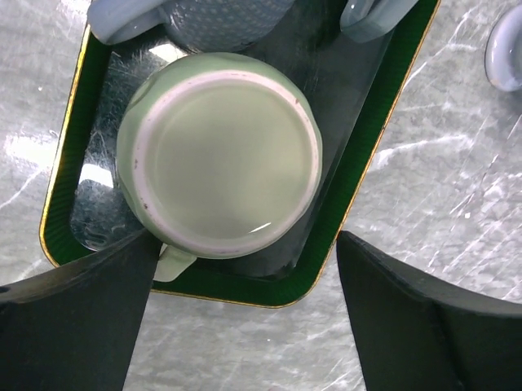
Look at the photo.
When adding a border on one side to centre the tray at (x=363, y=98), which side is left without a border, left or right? left
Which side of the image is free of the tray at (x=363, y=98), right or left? left
